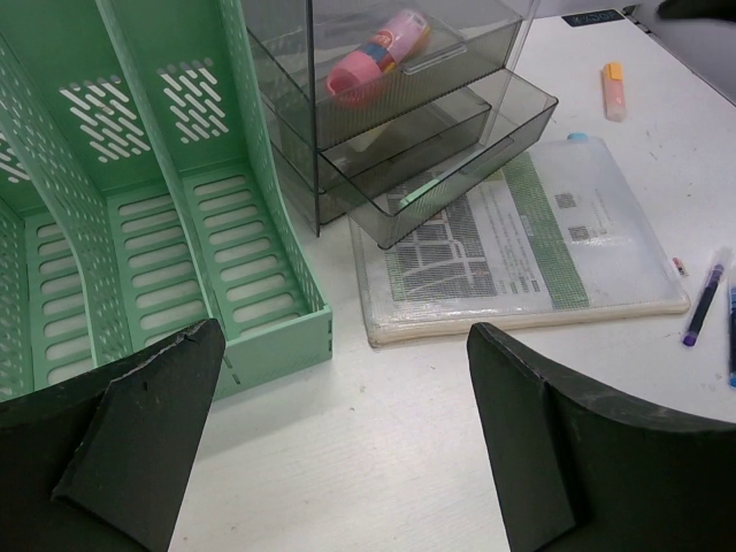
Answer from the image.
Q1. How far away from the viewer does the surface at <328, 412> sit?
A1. approximately 0.377 m

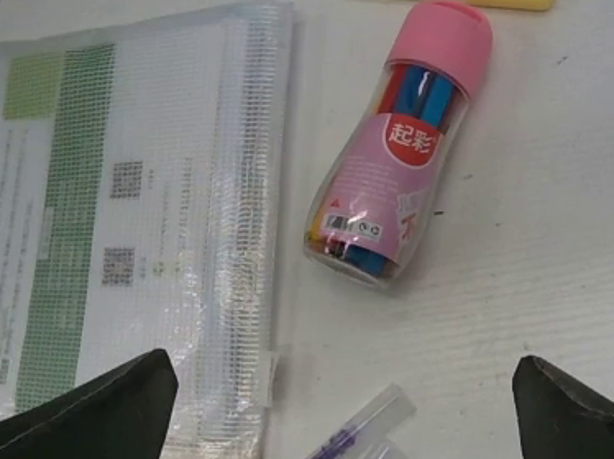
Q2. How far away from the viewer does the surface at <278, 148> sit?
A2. approximately 0.324 m

